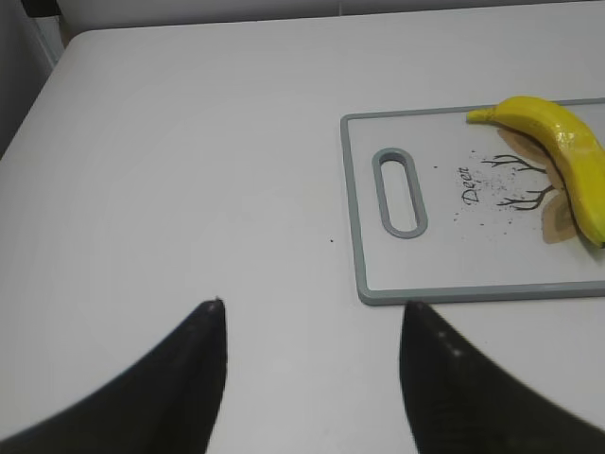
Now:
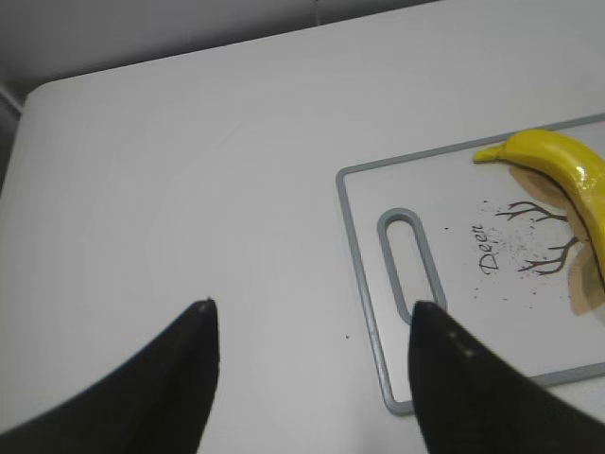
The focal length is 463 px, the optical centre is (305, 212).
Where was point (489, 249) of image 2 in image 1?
[472, 186]
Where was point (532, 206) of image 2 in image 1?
[515, 159]
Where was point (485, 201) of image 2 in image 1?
[473, 151]
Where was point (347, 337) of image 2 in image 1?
[331, 240]
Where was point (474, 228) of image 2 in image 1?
[460, 169]
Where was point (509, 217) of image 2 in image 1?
[493, 164]
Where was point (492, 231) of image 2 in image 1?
[476, 173]
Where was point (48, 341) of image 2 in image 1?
[46, 217]
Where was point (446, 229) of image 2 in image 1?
[435, 167]
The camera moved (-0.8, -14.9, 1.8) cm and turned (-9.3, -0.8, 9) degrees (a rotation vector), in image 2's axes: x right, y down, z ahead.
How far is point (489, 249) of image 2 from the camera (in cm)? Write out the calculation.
Same point in image 1: (472, 186)
Lens distortion: small
Without the rotation = (472, 186) rotated by (9.3, 0.8, -9) degrees = (472, 82)
Parallax in y = 82 - 249 = -167 px
Pixels from centre = 82 - 212 = -130 px
Depth = (focal length * move down - pixels from centre * move ahead) / parallax = (463 * (-14.9) - (-130) * 1.8) / (-167) = (-6898.7 - (-234)) / (-167) = -6664.7 / (-167) = 39.9 cm
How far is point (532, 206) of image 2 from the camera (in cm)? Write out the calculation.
Same point in image 1: (515, 159)
Lens distortion: small
Without the rotation = (515, 159) rotated by (9.3, 0.8, -9) degrees = (514, 46)
Parallax in y = 46 - 206 = -160 px
Pixels from centre = 46 - 212 = -166 px
Depth = (focal length * move down - pixels from centre * move ahead) / parallax = (463 * (-14.9) - (-166) * 1.8) / (-160) = (-6898.7 - (-298.8)) / (-160) = -6599.9 / (-160) = 41.2 cm
